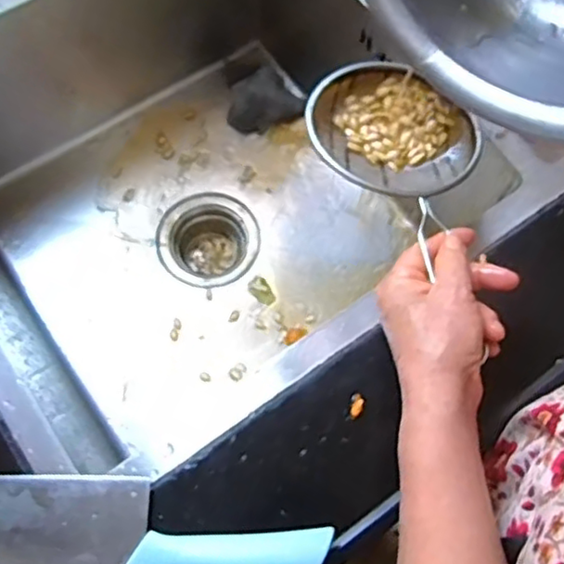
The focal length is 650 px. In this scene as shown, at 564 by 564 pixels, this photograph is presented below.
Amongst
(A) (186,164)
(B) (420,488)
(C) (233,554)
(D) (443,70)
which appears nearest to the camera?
(B) (420,488)

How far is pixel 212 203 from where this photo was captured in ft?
2.400

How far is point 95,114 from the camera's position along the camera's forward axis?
28.95 inches

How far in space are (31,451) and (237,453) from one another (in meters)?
0.139

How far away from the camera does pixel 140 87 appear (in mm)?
757

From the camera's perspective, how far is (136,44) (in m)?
0.718

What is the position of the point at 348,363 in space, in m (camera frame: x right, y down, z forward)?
(0.047, 0.057, 0.457)

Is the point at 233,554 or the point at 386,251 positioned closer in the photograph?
the point at 233,554

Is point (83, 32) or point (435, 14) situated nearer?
point (435, 14)

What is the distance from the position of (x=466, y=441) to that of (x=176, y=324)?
38.3 cm

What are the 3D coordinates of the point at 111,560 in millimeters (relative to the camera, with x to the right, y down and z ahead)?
(-106, 174, 409)

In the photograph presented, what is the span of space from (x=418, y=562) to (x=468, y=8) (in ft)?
1.198

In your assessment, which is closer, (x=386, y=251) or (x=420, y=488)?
(x=420, y=488)

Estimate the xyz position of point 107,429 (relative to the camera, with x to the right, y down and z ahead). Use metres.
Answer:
(-0.168, 0.142, 0.630)

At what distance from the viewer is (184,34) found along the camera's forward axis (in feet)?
2.436

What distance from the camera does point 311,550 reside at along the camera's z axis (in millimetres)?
403

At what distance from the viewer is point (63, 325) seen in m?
0.676

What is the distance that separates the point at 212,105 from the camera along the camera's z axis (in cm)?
78.8

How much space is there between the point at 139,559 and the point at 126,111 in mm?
511

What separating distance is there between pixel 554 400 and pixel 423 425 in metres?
0.084

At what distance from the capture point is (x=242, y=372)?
26.24 inches

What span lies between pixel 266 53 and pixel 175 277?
1.005 ft

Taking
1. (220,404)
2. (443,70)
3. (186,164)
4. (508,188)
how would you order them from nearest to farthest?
(443,70) → (508,188) → (220,404) → (186,164)
